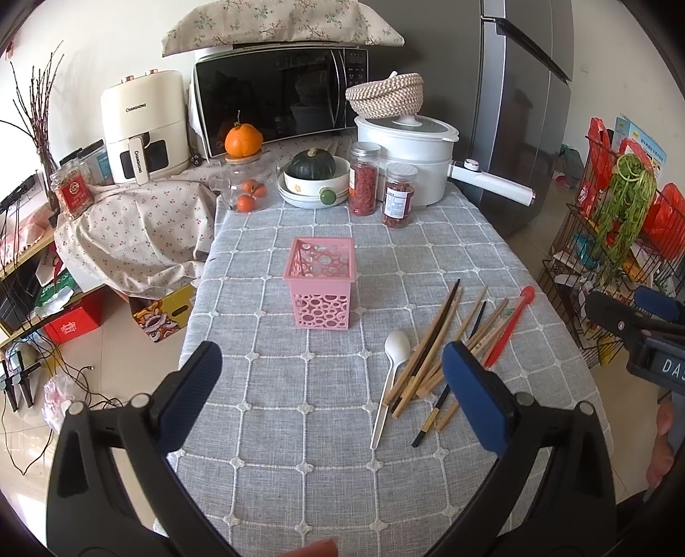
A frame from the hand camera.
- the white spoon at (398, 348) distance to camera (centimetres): 30.3
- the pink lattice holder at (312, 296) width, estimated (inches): 2.7
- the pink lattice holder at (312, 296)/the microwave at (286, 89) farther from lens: microwave
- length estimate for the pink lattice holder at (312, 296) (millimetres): 116
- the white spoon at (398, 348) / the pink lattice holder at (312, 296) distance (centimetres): 12.2
